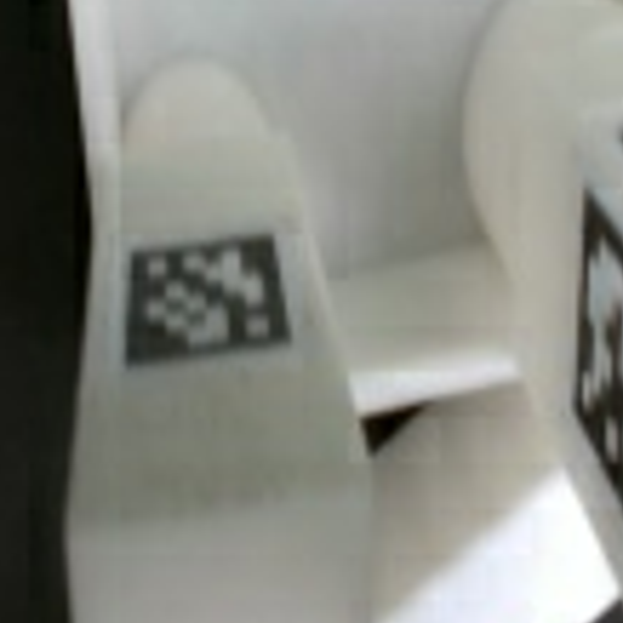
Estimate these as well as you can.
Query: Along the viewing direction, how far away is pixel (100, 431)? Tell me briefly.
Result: From the lens, pixel (100, 431) is about 0.095 m away.
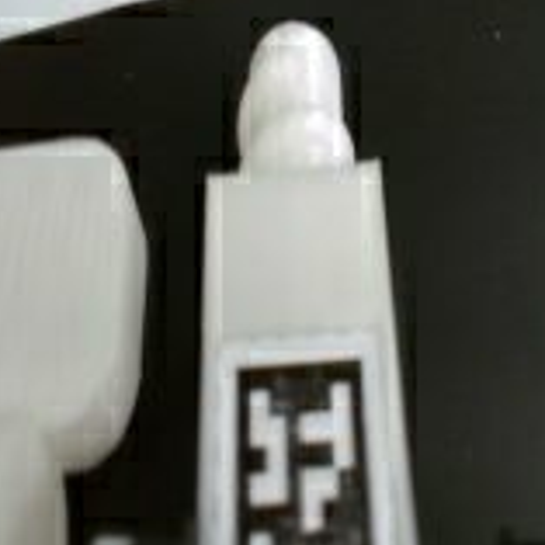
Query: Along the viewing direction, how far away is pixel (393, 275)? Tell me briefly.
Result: From the lens, pixel (393, 275) is about 0.122 m away.
